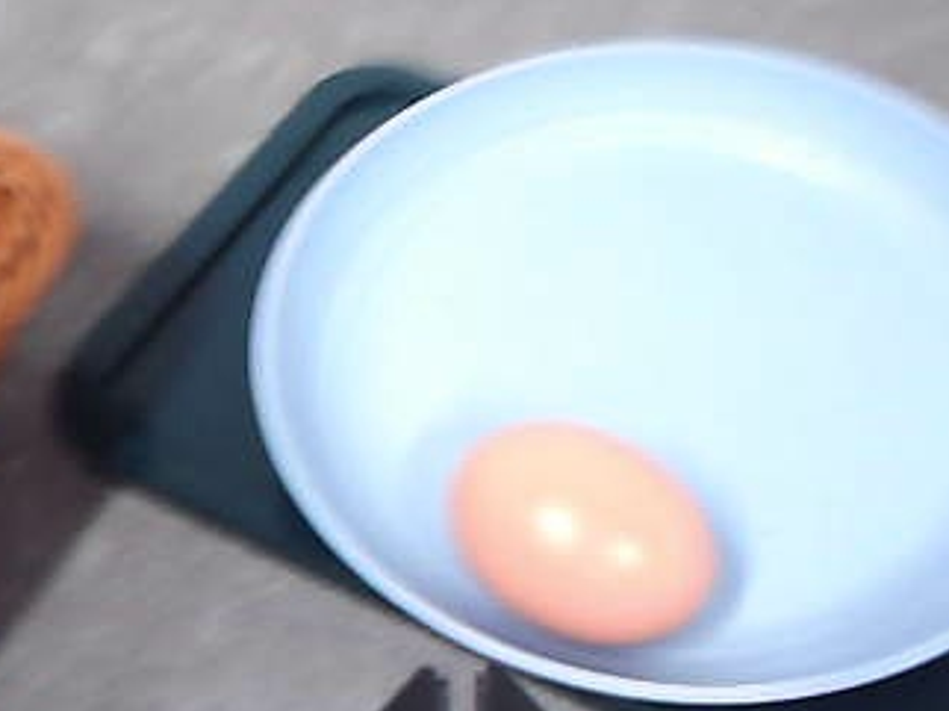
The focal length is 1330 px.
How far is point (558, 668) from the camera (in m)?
0.26
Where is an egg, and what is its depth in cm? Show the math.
Pixel: (570, 523)
Endpoints: (462, 462), (702, 606)
Apparent size = sqrt((702 - 462)^2 + (606 - 462)^2) = 280 px
True size ≈ 5.7 cm
Distance from the camera = focal length * true size / apparent size = 1330 * 5.7 / 280 = 27.1 cm
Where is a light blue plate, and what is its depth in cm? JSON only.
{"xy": [735, 258], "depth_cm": 35.4}
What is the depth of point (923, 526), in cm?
30.2
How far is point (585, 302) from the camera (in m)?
0.35
